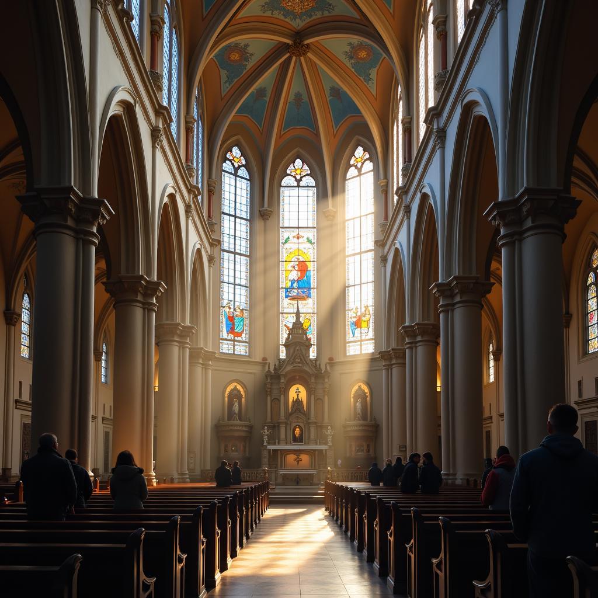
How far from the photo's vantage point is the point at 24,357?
27250mm

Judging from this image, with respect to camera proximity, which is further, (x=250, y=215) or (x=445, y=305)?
(x=250, y=215)

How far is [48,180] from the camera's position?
524 inches

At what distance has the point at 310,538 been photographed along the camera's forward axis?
1570 centimetres

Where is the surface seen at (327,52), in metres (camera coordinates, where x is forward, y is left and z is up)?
(34.28, -1.27, 10.78)

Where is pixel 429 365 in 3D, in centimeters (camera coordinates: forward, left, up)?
(2552, -425, -216)

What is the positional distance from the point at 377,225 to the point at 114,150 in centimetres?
2067

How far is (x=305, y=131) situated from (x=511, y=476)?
107ft

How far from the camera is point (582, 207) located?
80.6ft

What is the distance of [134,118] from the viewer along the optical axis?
18.5 metres

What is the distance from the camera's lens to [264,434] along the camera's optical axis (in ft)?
116

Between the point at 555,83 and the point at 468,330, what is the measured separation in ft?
24.5

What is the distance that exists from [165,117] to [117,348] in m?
6.54

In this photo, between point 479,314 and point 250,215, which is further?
point 250,215

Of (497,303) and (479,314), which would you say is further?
(497,303)

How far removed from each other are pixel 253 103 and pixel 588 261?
18.7 meters

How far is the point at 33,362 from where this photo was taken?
12773 mm

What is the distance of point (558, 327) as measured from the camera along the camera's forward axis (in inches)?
524

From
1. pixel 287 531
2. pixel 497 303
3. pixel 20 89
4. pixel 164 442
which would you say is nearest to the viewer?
pixel 20 89

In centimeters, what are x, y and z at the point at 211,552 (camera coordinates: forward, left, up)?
(982, 110, -318)

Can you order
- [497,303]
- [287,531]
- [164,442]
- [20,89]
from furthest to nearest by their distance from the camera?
1. [497,303]
2. [164,442]
3. [287,531]
4. [20,89]

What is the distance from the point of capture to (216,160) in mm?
35406

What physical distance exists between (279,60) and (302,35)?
1.67 metres
